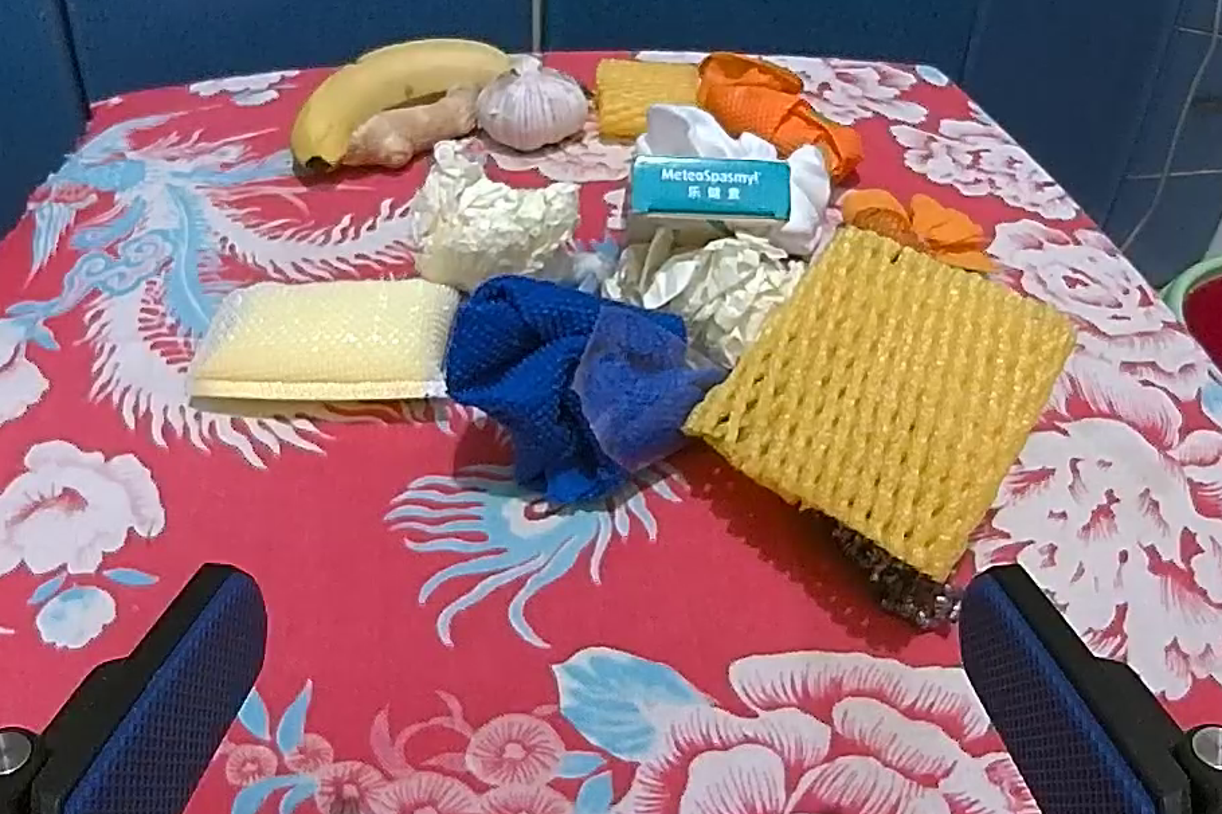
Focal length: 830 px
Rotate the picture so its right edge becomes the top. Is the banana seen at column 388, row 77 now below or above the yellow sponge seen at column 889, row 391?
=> Below
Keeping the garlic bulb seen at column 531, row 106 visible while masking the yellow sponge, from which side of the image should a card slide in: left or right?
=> Right
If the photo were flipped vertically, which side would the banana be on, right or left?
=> Left
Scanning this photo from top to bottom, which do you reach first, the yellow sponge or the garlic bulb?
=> The garlic bulb
